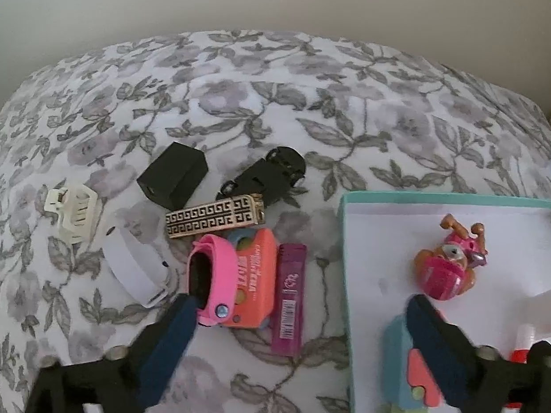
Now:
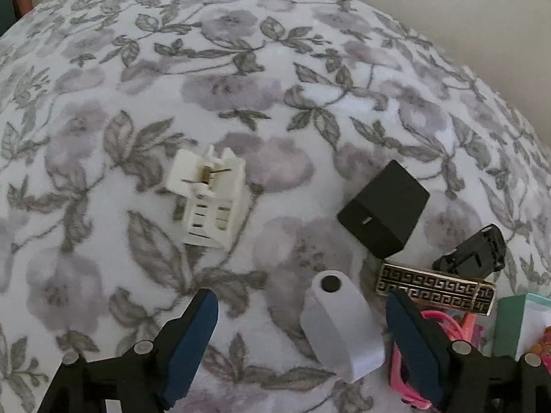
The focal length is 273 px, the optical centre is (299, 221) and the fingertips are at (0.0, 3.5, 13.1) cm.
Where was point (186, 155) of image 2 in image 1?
[52, 191]
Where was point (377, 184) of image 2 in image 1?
[154, 163]
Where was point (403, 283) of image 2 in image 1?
[179, 222]
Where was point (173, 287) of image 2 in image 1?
[67, 270]
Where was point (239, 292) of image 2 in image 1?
[95, 262]
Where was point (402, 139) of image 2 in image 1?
[206, 123]
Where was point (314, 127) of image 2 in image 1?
[138, 147]
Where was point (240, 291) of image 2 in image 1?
[96, 261]
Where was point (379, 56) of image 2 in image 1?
[200, 70]
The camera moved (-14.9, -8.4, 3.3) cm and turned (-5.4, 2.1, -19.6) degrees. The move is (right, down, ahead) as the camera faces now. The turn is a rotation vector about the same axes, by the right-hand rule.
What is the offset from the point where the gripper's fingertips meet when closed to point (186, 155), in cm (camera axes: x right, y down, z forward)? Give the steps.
Same point in image 1: (52, 191)
Lens distortion: too large to triangulate
Depth ≈ 12.0 cm
Right of the camera ≈ -5.4 cm
Down from the camera ≈ -3.2 cm
Offset = (right, down, depth) - fingertips = (-5.4, -3.2, 12.0) - (0.0, 3.5, 13.1) = (-5.4, -6.7, -1.1) cm
Is that point where the fingertips would close? no
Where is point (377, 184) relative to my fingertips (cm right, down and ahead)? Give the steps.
Same point in image 1: (154, 163)
Lens distortion: too large to triangulate
Depth ≈ 15.8 cm
Right of the camera ≈ 4.6 cm
Down from the camera ≈ -2.3 cm
Offset = (right, down, depth) - fingertips = (4.6, -2.3, 15.8) - (0.0, 3.5, 13.1) = (4.6, -5.8, 2.7) cm
Is that point where the fingertips would close? no
